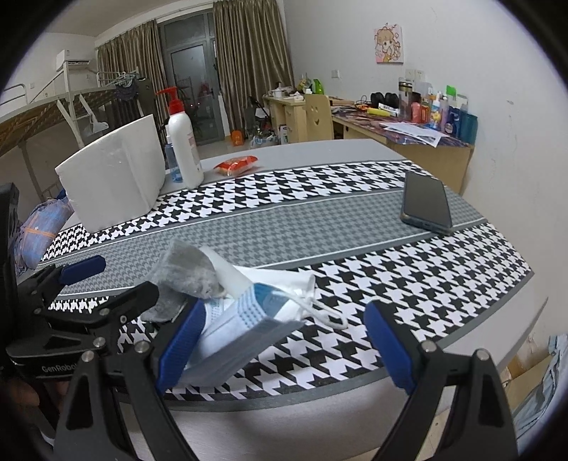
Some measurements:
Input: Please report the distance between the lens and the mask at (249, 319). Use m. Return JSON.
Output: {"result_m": 0.106}
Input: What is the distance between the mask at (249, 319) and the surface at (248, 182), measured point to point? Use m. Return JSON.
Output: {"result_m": 0.300}
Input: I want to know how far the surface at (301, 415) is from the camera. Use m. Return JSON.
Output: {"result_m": 0.110}
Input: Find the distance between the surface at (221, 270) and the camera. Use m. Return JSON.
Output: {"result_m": 0.200}
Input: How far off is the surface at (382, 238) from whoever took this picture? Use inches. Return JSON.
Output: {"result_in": 9.1}
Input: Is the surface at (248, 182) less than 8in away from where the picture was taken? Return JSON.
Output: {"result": false}
